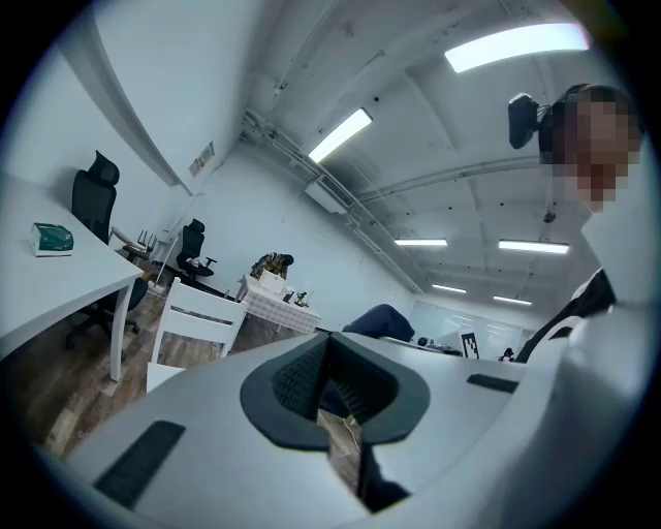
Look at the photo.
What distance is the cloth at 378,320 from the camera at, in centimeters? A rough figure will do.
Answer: Roughly 19 cm.
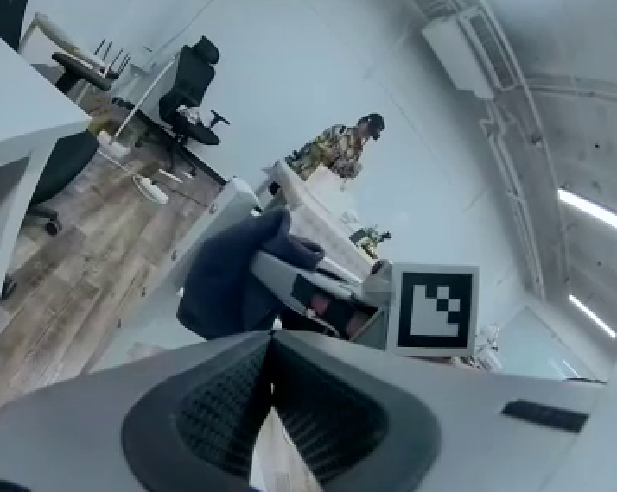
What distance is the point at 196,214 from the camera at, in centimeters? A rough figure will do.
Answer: Roughly 188 cm.
